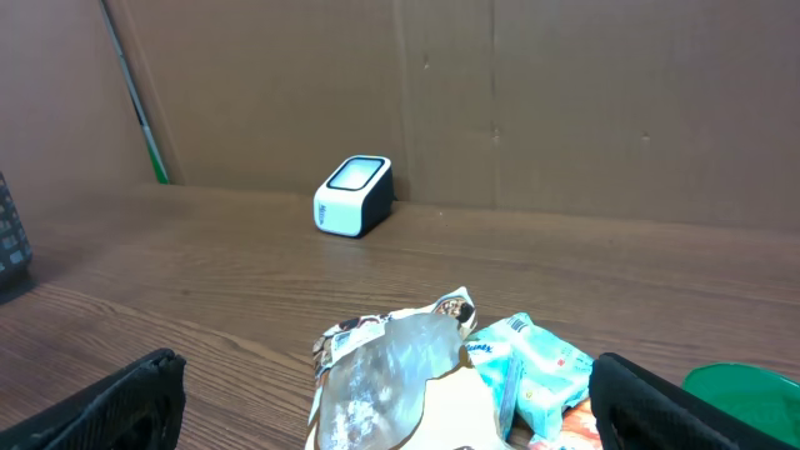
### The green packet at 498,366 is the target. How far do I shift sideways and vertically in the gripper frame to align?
69mm to the right and 135mm down

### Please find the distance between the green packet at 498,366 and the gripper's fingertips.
~208mm

